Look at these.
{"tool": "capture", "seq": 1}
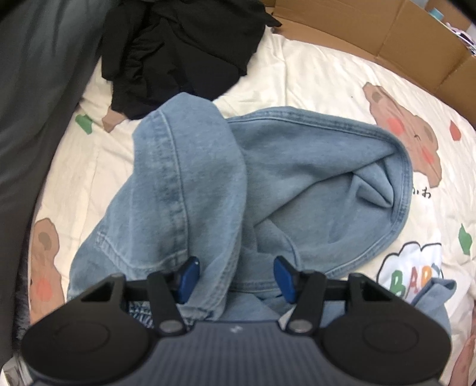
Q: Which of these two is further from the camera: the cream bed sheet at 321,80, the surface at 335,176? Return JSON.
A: {"estimate": "cream bed sheet at 321,80"}
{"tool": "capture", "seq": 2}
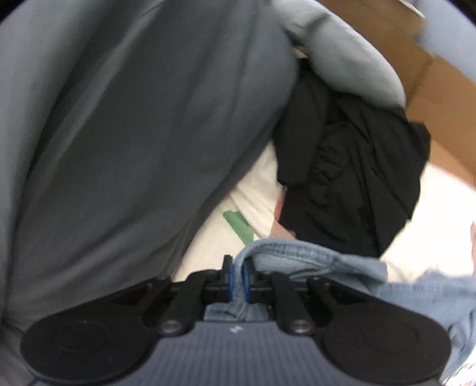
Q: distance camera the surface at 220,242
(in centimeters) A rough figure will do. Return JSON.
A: {"estimate_cm": 28}
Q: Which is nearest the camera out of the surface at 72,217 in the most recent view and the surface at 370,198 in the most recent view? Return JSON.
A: {"estimate": "surface at 72,217 in the most recent view"}
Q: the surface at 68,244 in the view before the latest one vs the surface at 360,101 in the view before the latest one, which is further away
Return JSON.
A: {"estimate": "surface at 360,101 in the view before the latest one"}
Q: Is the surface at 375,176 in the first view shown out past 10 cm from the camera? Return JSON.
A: {"estimate": true}
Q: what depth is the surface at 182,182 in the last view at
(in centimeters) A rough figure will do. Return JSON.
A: {"estimate_cm": 22}
